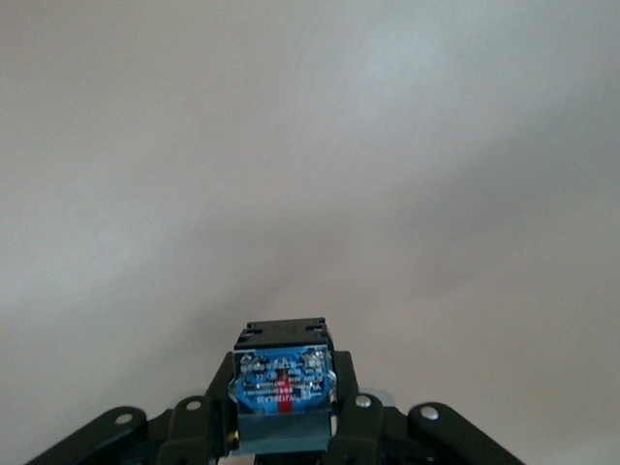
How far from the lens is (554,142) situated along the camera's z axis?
0.281 meters

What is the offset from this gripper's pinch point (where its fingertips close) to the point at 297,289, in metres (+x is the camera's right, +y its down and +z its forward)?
(-0.001, -0.015, 0.139)

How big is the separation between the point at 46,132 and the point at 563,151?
392 mm

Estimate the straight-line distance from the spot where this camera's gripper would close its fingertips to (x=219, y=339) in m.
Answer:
0.164

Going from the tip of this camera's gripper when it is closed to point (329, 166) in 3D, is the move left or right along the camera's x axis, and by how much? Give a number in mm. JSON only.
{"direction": "right", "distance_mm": 24}

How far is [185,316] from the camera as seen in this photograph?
0.308 m

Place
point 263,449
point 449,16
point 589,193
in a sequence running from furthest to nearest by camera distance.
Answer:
1. point 589,193
2. point 449,16
3. point 263,449

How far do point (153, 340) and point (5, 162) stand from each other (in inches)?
7.05

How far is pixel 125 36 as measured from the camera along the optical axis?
268mm

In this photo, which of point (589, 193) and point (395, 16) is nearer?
point (395, 16)

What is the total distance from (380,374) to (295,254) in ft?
0.414

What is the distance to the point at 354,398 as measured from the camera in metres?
0.118

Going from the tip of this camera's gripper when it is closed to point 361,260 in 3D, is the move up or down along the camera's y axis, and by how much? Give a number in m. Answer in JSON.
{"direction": "up", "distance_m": 0.039}

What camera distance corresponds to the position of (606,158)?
283 mm

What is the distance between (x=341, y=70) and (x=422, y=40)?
2.43 inches

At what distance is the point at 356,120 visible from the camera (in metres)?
0.279

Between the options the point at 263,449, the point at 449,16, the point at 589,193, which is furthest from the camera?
the point at 589,193

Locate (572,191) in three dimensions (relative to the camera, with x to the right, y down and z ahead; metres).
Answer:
(0.201, -0.033, 0.288)

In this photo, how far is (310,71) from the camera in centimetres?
27.2

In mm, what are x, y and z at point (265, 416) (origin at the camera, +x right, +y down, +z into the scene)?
(-15, 60, 123)

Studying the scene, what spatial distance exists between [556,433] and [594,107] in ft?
0.901

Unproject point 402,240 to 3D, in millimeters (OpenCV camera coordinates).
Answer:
(71, 5, 295)

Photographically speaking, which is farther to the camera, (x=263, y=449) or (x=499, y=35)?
(x=499, y=35)

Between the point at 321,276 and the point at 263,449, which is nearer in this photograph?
the point at 263,449

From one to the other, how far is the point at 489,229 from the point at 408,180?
7.6 cm

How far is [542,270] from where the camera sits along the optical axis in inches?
11.79

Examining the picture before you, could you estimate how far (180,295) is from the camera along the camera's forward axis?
0.304 metres
